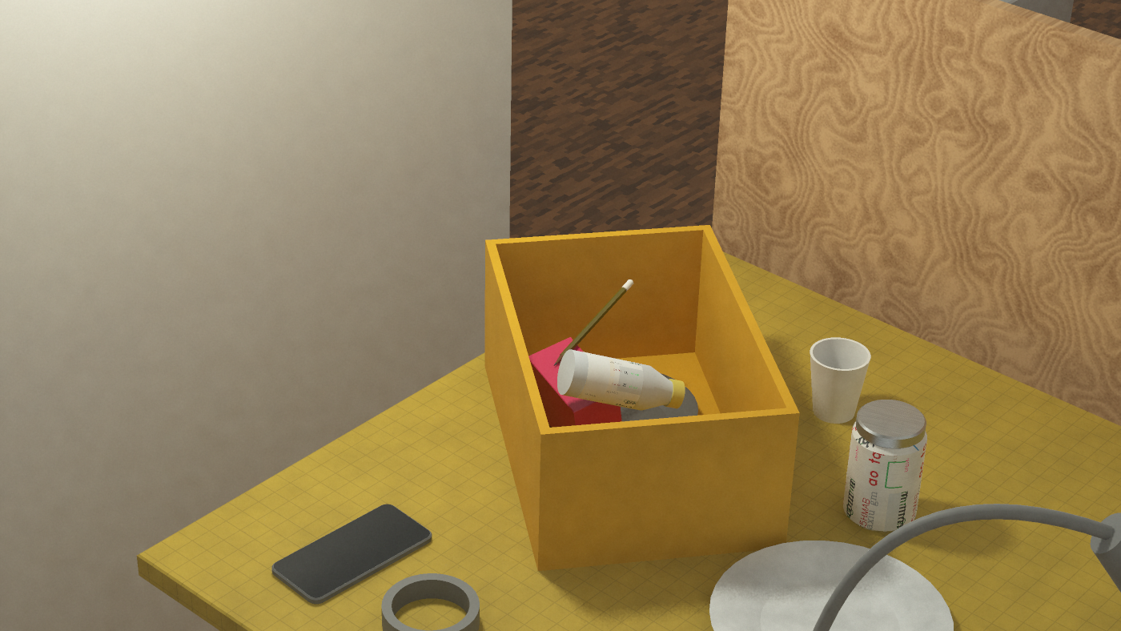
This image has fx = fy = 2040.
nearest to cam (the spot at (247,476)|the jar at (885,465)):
the jar at (885,465)
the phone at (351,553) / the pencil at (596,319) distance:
0.38 m
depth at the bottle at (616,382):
2.12 m
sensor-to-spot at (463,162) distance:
2.77 m
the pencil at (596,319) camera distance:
2.24 m
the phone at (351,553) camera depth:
2.08 m
